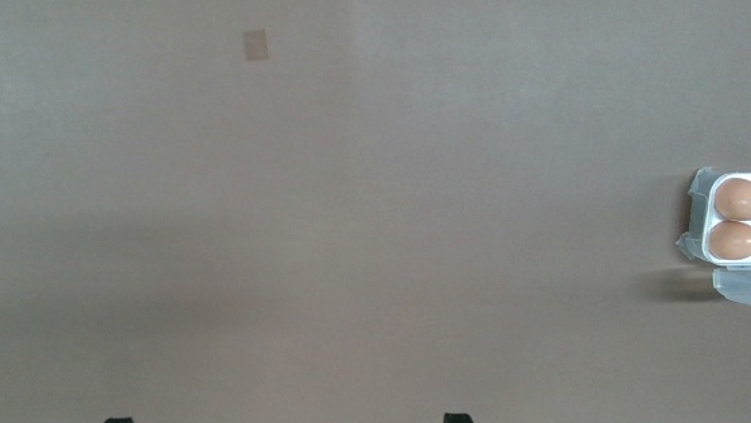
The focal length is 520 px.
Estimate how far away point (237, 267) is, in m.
0.58
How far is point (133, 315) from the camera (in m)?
0.59
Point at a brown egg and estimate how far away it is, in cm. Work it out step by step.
Pixel: (731, 236)
Opposite edges: (730, 221), (730, 259)
Apparent size = 259 - 221 = 38 px
Physical size ~ 4.0 cm
Depth = focal length * physical size / apparent size = 520 * 4.0 / 38 = 54.7 cm
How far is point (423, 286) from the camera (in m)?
0.59
